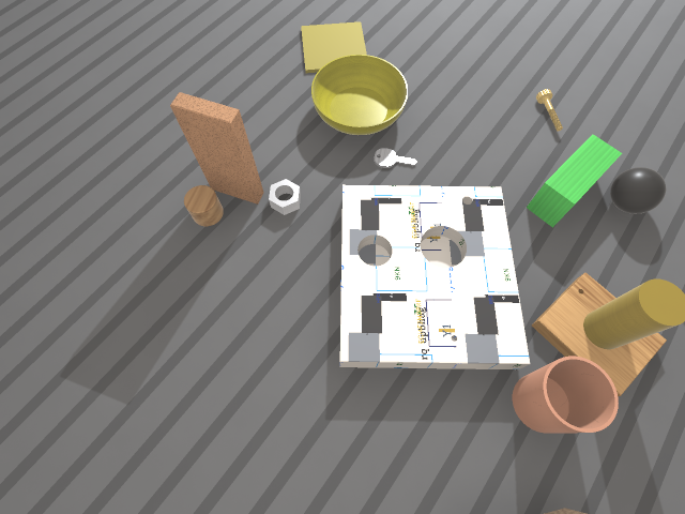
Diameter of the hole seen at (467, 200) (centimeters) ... 0.8
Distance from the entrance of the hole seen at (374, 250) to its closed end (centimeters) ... 1.7
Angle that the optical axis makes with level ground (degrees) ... 66
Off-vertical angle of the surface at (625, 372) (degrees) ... 90
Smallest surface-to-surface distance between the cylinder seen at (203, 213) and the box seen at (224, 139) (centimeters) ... 1.0
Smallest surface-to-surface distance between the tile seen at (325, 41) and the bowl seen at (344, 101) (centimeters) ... 1.9
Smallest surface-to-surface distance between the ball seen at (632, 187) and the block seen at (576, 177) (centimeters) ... 1.0
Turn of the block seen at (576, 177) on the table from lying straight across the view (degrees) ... 44
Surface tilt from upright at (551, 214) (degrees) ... 0
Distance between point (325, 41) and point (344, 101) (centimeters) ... 8.8
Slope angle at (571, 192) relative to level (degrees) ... 1
